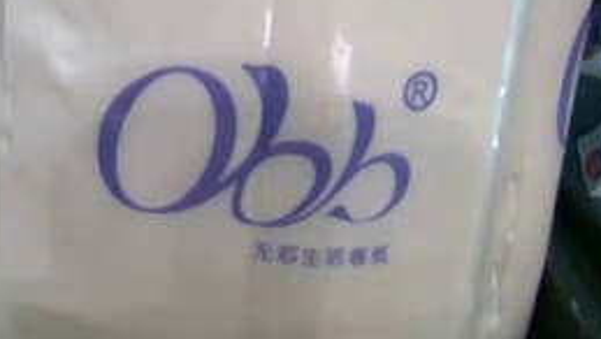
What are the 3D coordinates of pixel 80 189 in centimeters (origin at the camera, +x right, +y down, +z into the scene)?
(-2.2, 0.2, 7.3)

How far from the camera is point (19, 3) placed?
6.8 cm

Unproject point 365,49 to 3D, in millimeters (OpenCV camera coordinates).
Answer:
(6, -11, 73)

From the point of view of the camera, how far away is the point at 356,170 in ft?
0.252

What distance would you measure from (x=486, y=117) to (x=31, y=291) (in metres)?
0.050

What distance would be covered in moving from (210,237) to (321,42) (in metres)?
0.022

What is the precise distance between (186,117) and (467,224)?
0.032 m

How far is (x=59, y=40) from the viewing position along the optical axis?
6.9 centimetres

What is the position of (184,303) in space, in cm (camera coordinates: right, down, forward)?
(-1.2, 1.4, 7.8)

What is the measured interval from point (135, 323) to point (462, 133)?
0.039 m

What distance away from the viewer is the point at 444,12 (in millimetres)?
75

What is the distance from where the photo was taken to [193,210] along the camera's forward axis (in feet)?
0.246

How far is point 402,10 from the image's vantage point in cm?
7.3

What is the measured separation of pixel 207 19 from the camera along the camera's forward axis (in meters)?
0.069

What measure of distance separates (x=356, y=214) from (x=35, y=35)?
3.6cm

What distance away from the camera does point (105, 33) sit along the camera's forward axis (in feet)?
0.226

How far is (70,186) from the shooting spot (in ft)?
0.240

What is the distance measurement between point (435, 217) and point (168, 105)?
0.099ft
